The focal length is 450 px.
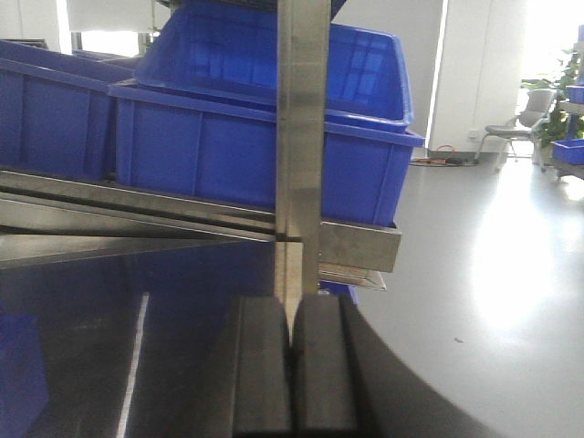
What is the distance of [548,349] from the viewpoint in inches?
63.06

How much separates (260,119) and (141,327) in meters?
0.346

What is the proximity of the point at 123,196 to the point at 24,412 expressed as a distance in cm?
40.6

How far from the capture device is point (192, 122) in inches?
26.06

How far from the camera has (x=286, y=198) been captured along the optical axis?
619mm

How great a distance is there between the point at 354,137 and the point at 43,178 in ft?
1.491

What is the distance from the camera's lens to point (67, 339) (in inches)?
15.78

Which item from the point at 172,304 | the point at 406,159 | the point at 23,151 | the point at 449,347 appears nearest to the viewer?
the point at 172,304

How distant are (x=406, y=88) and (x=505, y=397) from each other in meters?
1.097

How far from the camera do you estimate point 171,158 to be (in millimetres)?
677

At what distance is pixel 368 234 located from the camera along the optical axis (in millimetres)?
670

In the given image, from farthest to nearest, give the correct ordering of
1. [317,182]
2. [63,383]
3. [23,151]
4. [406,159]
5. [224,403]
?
1. [23,151]
2. [406,159]
3. [317,182]
4. [63,383]
5. [224,403]

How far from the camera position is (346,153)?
2.182 feet

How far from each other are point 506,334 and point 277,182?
1.434 meters

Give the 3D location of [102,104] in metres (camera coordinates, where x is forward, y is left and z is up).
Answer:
(0.710, 0.293, 0.153)

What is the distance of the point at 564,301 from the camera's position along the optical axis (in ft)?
6.279

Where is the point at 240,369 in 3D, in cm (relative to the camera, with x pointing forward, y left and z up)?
(8.7, 1.0, -3.2)

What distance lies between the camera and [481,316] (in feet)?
5.900

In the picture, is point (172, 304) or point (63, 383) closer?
point (63, 383)

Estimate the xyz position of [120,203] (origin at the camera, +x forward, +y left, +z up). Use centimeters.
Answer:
(66.7, 24.9, -0.1)

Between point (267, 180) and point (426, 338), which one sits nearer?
point (267, 180)

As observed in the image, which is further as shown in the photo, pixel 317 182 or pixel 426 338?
pixel 426 338

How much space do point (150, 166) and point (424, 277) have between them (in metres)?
1.685
